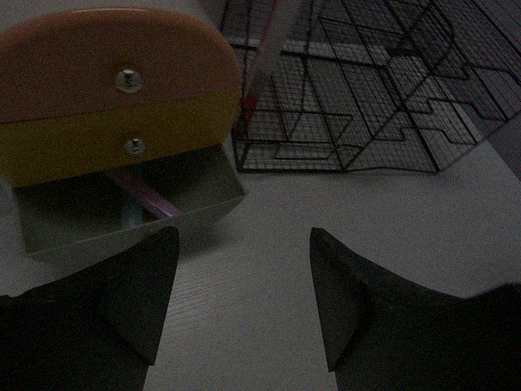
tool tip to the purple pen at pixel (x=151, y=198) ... 248 mm.
